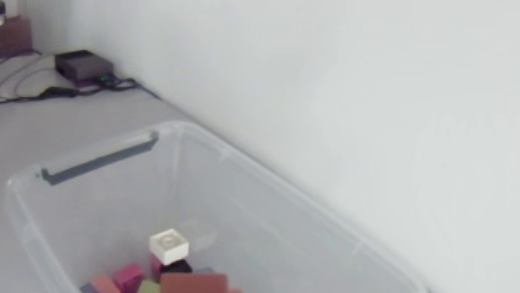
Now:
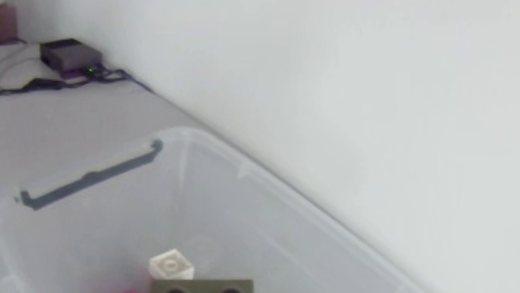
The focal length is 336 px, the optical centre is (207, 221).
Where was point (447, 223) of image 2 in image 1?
[430, 209]
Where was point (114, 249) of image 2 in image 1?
[118, 225]
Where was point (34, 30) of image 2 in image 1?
[48, 42]
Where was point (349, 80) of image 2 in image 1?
[334, 80]
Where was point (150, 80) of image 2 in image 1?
[159, 87]
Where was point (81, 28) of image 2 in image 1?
[93, 40]
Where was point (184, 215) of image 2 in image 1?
[180, 197]
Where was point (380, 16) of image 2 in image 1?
[359, 20]
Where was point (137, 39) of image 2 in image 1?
[145, 49]
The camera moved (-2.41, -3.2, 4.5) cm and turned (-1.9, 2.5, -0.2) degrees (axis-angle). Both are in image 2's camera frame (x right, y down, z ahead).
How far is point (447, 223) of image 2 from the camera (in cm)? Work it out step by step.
In image 1: (430, 209)
Lens distortion: too large to triangulate
Estimated depth ≈ 36.8 cm
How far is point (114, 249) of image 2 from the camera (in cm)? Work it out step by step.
In image 1: (118, 225)
Lens distortion: small
Without the rotation = (118, 225) rotated by (1.9, -2.5, 0.2) degrees = (102, 213)
Shift in y = 213 − 249 = -36 px
Pixels from centre = 213 − 221 = -8 px
Depth = (focal length × move down − pixels from centre × move ahead) / shift = (336 × (-3.2) − (-8) × 4.5) / (-36) = (-1075.2 − (-36)) / (-36) = -1039.2 / (-36) = 28.9 cm
